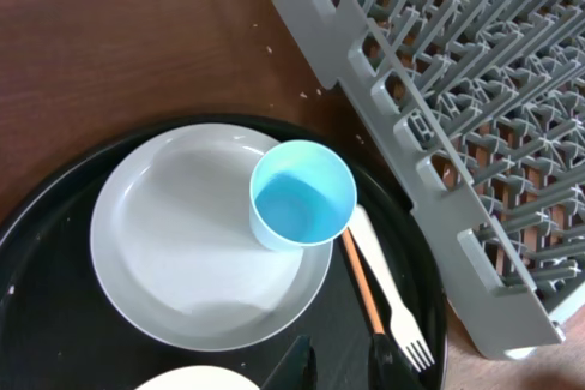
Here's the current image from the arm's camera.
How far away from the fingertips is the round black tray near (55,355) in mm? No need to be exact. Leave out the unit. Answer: 281
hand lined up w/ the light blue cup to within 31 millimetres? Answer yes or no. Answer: no
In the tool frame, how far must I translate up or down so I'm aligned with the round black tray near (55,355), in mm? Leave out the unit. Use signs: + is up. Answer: -138
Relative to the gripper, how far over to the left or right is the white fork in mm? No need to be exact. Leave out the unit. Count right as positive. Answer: +54
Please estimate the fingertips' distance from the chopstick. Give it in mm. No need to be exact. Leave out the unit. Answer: 267
